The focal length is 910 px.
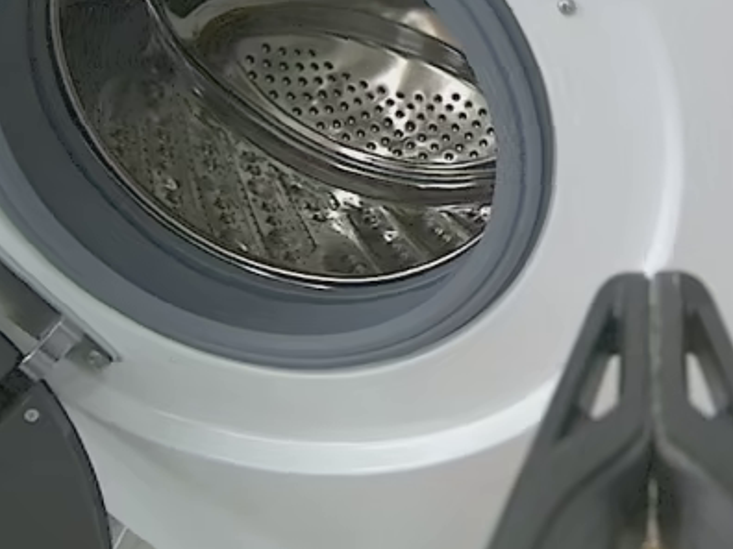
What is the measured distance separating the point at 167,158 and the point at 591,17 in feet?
1.712

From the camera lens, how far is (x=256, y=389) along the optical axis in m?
0.666

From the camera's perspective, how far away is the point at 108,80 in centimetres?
83.8

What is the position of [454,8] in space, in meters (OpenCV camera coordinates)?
(0.042, -0.133, 0.458)

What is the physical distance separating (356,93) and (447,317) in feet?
1.338

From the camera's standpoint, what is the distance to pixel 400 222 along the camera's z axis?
89.6 cm

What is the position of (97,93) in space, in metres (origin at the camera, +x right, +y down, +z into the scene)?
(-0.187, -0.132, 0.734)

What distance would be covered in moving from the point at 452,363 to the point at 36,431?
25.5 cm

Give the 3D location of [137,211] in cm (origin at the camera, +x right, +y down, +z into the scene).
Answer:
(-14.6, -4.3, 67.3)

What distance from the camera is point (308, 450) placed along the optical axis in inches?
26.78

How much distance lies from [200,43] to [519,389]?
0.521 metres

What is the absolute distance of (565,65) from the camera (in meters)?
0.461

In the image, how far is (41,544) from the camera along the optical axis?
2.059 feet

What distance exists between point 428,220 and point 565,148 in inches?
15.97

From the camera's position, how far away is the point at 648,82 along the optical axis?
44.9cm

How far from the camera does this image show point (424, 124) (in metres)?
0.924

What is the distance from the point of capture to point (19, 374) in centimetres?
64.1
